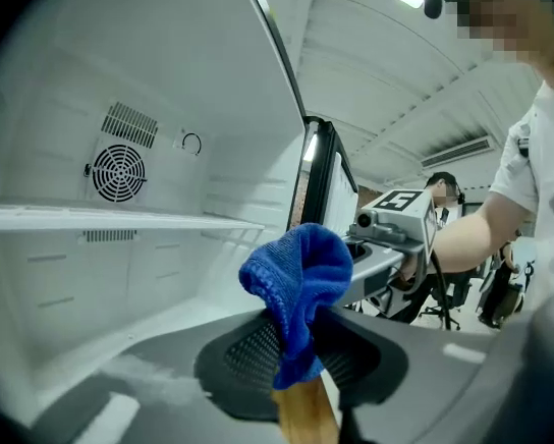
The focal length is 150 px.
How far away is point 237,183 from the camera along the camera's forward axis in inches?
11.73

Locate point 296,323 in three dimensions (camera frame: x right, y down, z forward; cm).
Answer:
(1.2, 6.6, 8.8)

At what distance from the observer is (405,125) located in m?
1.58

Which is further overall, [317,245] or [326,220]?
[326,220]

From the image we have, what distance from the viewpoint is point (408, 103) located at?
1313 mm

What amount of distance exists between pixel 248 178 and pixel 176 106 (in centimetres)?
19.0

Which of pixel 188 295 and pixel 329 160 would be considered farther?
pixel 188 295

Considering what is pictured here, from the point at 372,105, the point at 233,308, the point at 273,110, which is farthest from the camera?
the point at 372,105

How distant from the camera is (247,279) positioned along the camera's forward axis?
93 millimetres

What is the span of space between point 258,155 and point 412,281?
1.031 ft

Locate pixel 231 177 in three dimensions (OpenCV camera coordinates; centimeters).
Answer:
(-9.2, -9.0, 30.4)

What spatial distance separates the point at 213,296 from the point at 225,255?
10.9 centimetres

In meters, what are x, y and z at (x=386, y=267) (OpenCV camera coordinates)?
(0.096, 0.040, 0.112)

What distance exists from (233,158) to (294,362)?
1.095ft

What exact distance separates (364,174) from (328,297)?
4552mm

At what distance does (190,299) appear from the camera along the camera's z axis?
0.32 meters

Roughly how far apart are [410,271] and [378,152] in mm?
3417

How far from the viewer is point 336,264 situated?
102 mm

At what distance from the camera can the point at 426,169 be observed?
2.19 m

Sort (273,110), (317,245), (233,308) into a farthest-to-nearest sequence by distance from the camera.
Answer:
1. (233,308)
2. (273,110)
3. (317,245)

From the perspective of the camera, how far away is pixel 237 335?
0.06m

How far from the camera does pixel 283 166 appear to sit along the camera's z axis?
0.27m

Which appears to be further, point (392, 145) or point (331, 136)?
point (392, 145)
